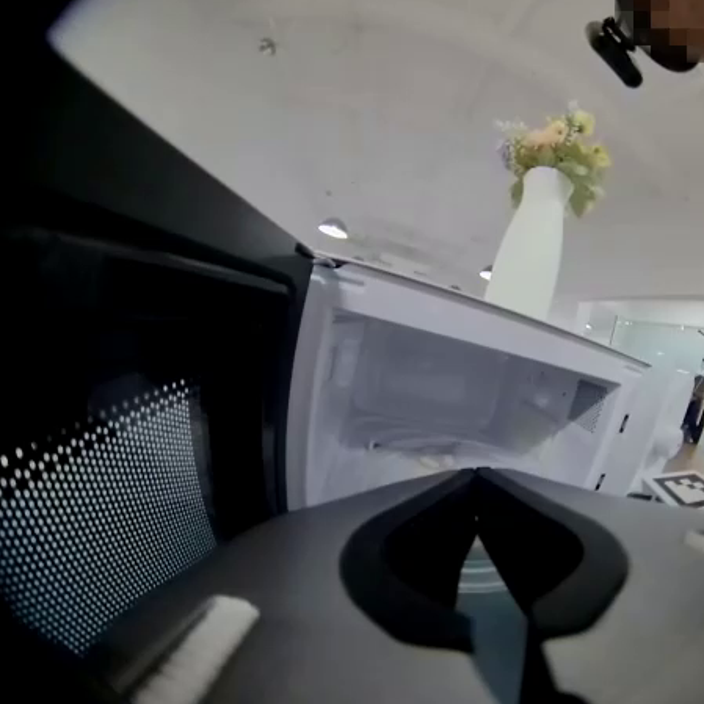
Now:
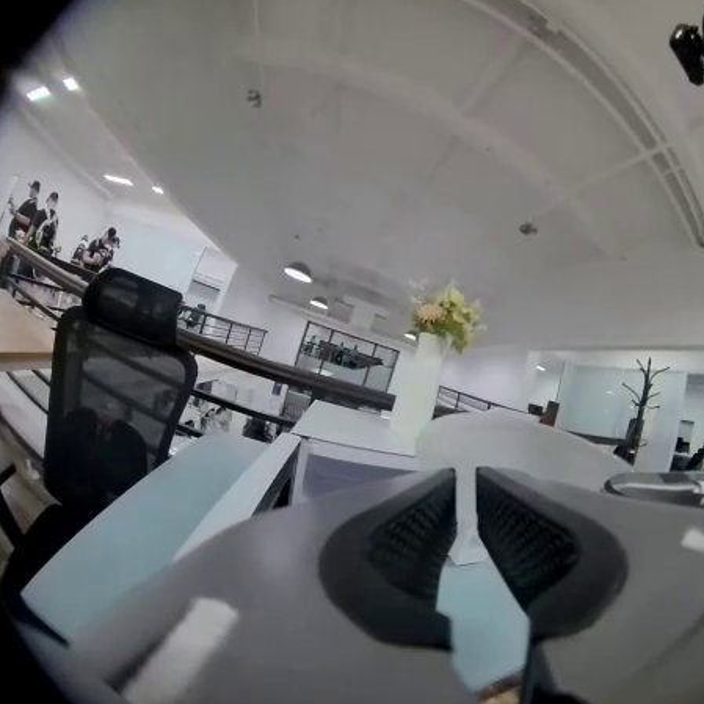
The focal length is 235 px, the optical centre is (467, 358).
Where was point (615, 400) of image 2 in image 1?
[666, 361]
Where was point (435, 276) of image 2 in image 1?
[476, 225]
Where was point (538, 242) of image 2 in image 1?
hidden
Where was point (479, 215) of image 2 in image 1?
hidden
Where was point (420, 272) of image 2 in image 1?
[460, 221]
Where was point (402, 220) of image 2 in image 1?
[438, 163]
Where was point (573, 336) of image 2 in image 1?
[631, 284]
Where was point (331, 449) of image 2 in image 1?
[392, 296]
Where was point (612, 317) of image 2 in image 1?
[676, 264]
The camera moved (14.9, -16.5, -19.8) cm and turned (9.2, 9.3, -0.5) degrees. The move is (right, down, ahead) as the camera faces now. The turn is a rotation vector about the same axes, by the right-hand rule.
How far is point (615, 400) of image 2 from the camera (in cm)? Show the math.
Match in image 1: (666, 361)
Lens distortion: too large to triangulate
Estimated depth ~ 438.9 cm
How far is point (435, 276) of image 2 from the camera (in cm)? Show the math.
Match in image 1: (476, 225)
Lens distortion: too large to triangulate
Estimated depth ~ 475.5 cm
